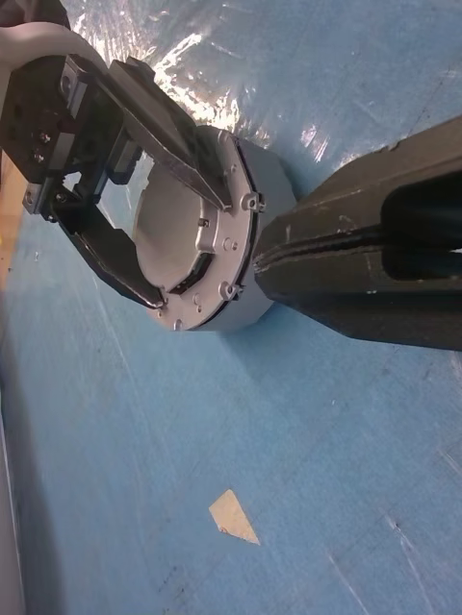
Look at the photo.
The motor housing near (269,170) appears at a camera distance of 154mm.
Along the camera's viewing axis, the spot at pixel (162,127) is 142mm out.
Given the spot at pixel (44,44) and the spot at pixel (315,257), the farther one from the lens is the spot at pixel (44,44).
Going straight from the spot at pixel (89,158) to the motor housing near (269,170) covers 87mm.
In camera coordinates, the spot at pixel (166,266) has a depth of 164mm.
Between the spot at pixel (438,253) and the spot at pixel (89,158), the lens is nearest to the spot at pixel (438,253).
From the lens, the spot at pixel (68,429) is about 372mm away.
